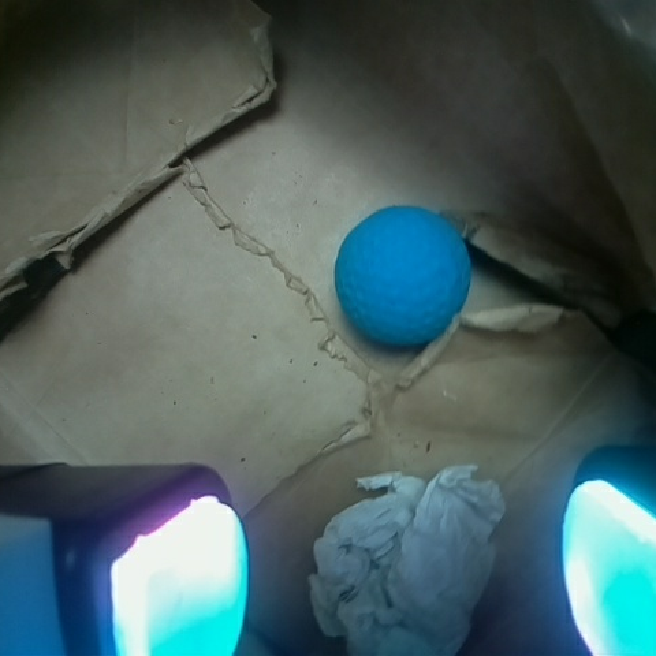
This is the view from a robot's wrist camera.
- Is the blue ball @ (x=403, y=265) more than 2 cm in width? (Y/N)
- Y
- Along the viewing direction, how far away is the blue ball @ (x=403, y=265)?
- 11.7 cm
